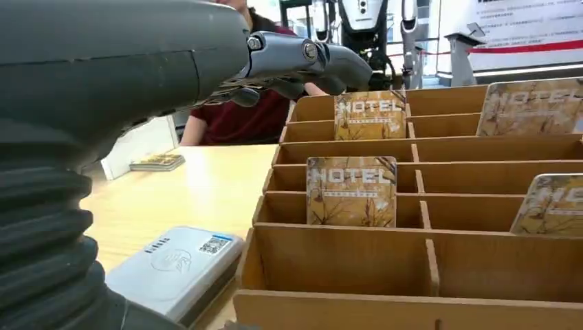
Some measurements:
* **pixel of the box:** (344, 264)
